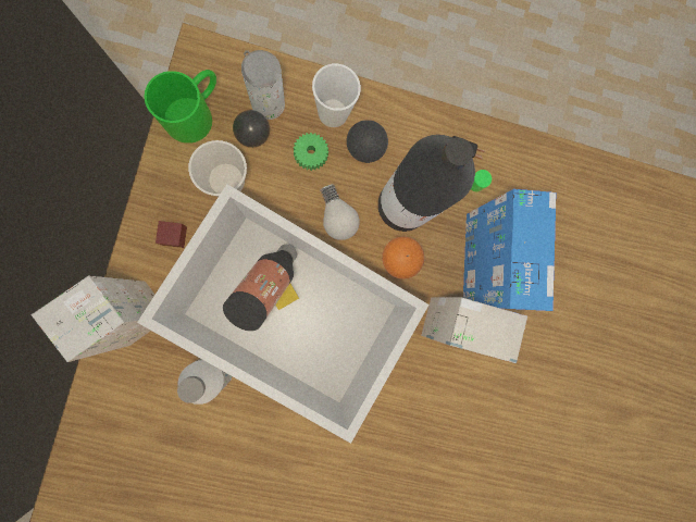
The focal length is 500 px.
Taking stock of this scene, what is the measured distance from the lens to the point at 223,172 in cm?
81.0

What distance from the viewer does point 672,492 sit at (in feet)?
2.73

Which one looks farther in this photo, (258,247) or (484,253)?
(258,247)

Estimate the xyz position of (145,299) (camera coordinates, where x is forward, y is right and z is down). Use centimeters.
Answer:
(72.6, -28.4, 5.4)

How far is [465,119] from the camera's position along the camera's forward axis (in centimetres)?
85.3

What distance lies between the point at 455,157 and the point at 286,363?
0.44 m

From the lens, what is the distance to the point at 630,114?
1.69 meters

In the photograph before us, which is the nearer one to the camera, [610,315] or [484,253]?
[484,253]

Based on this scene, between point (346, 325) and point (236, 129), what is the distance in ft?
1.14

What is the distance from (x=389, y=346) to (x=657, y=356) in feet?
1.69

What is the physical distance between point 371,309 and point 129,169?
0.87m

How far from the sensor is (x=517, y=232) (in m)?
0.64

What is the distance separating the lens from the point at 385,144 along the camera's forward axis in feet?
2.57

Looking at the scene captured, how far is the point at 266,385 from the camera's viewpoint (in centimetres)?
62.9

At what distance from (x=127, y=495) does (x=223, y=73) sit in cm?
66.5

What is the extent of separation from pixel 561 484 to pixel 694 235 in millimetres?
498

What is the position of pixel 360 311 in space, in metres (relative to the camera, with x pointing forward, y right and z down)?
(0.812, 0.021, 0.082)

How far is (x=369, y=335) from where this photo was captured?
2.658 feet

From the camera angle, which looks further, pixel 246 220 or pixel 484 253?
pixel 246 220

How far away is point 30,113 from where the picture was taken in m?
0.89

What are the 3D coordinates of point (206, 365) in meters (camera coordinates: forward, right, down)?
(0.666, -0.183, 0.136)
